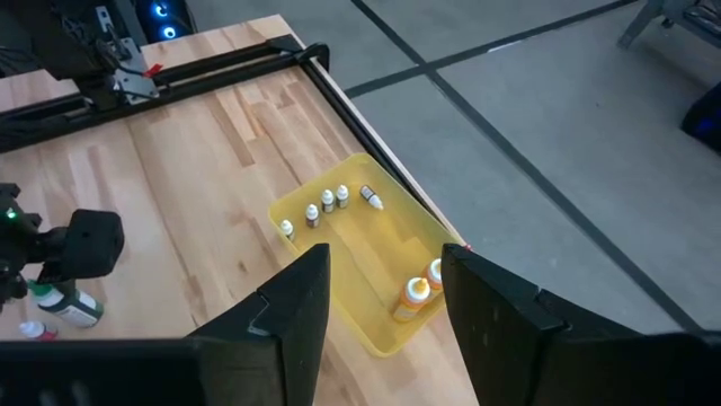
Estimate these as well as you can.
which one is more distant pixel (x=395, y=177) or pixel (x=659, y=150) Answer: Pixel (x=659, y=150)
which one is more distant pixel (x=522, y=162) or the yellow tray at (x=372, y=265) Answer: Pixel (x=522, y=162)
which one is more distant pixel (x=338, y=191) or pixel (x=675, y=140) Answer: Pixel (x=675, y=140)
